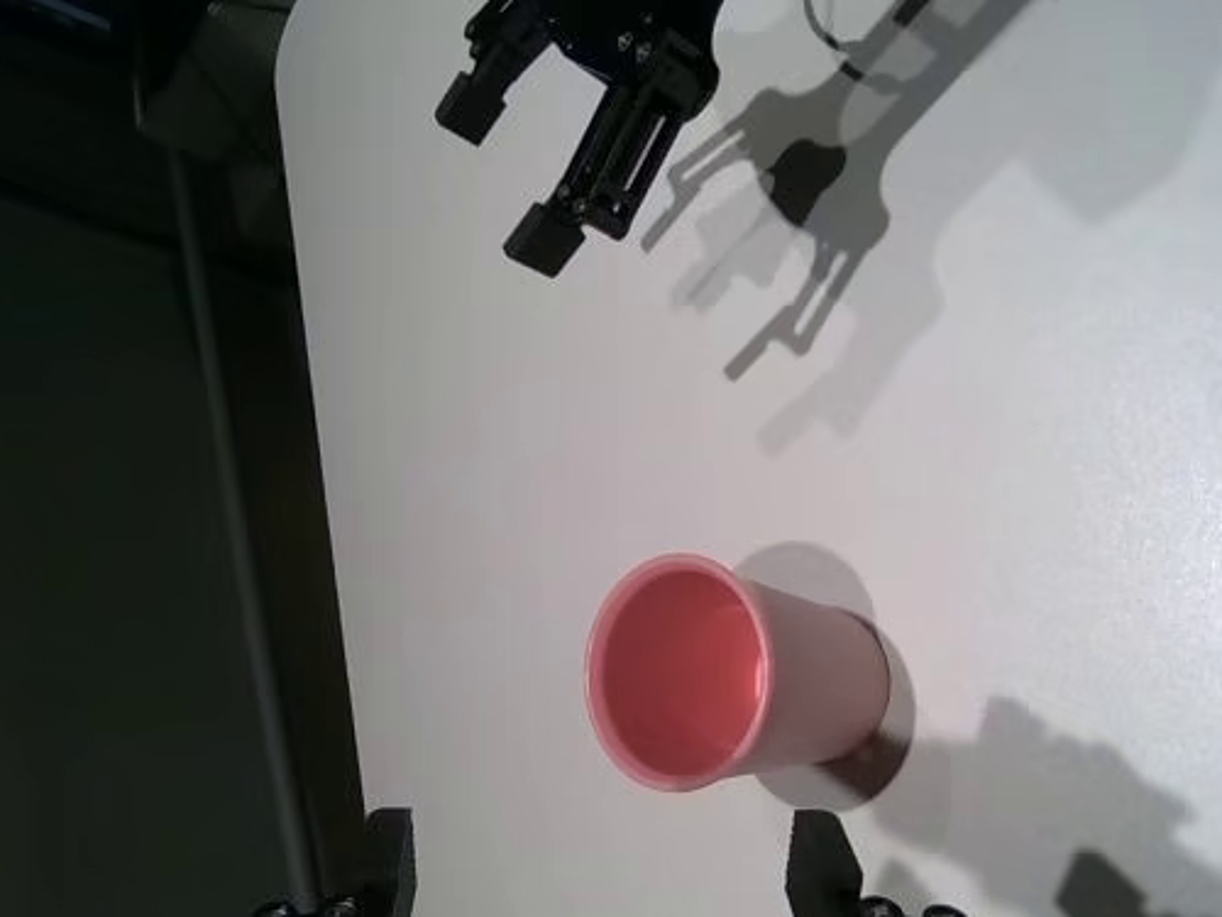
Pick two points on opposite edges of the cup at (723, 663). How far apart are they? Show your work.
Physical size ≈ 9.9 cm
Endpoints: (587, 692), (874, 631)
Apparent size = √((874 − 587)² + (692 − 631)²) = 293 px
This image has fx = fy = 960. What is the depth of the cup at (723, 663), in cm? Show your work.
Distance = focal length × physical size ÷ apparent size = 960 × 9.9 ÷ 293 = 32.4 cm
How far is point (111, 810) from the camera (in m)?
0.900
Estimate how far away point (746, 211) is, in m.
0.385
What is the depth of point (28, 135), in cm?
127.8
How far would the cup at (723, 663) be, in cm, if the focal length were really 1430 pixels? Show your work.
Distance = focal length × physical size ÷ apparent size = 1430 × 9.9 ÷ 293 = 48.3 cm
